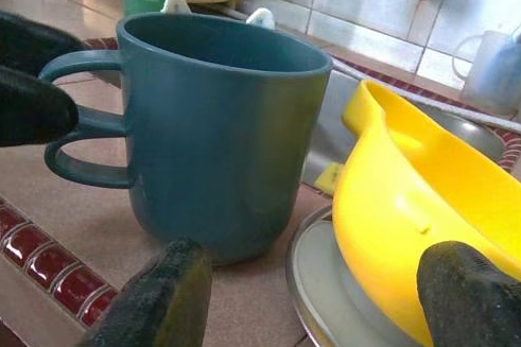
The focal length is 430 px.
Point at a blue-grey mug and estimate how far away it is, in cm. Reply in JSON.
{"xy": [222, 94], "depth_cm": 14.6}
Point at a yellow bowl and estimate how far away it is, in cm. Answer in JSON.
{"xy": [416, 188], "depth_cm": 12.2}
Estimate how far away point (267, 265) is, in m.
0.22
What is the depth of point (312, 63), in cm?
19.0
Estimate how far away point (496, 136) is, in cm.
47.8
